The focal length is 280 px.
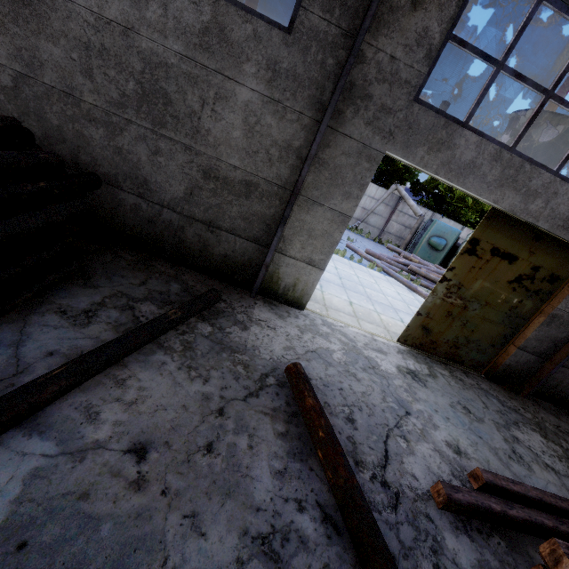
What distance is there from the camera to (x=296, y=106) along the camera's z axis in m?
5.21

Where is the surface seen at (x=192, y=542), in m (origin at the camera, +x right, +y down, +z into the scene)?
(-0.80, 2.25, 2.47)

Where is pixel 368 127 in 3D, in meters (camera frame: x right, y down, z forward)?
(1.58, -2.95, 5.35)

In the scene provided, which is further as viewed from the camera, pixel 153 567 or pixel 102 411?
pixel 102 411

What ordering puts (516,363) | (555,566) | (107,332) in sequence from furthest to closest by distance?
(516,363)
(107,332)
(555,566)

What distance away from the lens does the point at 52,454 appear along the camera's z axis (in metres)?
2.61

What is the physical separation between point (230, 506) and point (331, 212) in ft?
16.9

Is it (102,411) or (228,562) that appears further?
(102,411)

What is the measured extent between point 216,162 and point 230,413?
4.57 meters

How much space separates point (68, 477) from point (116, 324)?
2174 mm

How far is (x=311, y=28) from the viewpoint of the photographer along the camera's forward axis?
475 cm

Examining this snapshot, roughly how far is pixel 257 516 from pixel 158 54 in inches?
271

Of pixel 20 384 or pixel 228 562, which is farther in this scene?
pixel 20 384

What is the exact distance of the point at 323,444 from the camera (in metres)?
3.56

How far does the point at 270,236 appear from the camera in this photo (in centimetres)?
625

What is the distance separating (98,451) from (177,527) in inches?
41.3

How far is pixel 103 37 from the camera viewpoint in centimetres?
482

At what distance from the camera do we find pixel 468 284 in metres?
6.93

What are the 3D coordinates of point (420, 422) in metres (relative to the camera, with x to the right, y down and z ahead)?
(2.44, 2.49, 5.13)

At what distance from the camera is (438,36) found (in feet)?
15.7

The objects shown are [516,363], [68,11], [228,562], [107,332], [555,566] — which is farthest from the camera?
[516,363]

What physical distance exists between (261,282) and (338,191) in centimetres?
263

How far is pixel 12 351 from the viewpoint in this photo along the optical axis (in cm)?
329
